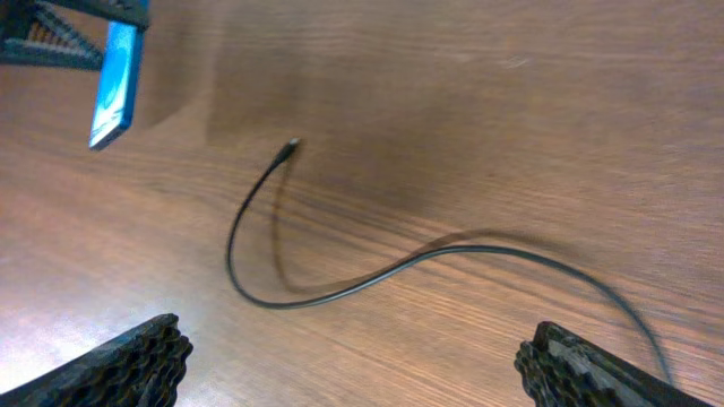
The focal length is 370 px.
### Which is nearer in depth, the point at (88,227) or the point at (691,200)?
(1) the point at (691,200) (2) the point at (88,227)
(1) the point at (691,200)

### Need depth of the point at (80,167) from the camera.
(1) 82.4 cm (2) 41.9 cm
(2) 41.9 cm

### Give me the depth of the point at (42,314).
(1) 19.8 cm (2) 36.8 cm
(2) 36.8 cm

### What's the depth to the point at (697,109)?
(1) 7.0 cm (2) 15.5 cm (3) 23.0 cm (4) 10.4 cm
(3) 23.0 cm

### what is distance of the point at (194,120) to the camera
(1) 38.0 cm (2) 59.9 cm
(1) 38.0 cm

### If I'm looking through this camera, how far away is the point at (36,143)?
(1) 46.4 cm (2) 31.5 cm
(1) 46.4 cm

